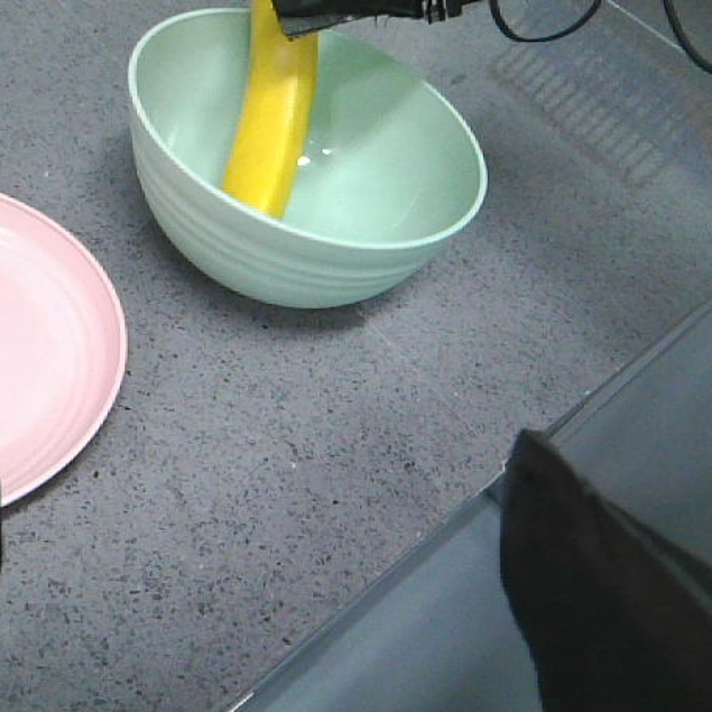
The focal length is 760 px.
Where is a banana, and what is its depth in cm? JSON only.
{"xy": [260, 172], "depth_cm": 43.0}
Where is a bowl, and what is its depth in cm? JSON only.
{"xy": [391, 175], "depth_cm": 47.6}
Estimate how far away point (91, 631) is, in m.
0.301
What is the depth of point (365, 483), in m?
0.382
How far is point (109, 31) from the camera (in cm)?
57.7
